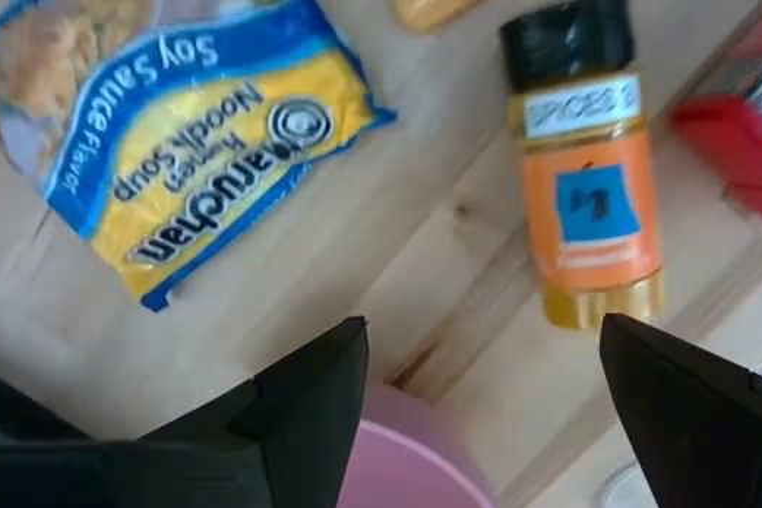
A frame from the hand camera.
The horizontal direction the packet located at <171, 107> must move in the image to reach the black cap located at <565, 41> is right.
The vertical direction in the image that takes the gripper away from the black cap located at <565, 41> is down.
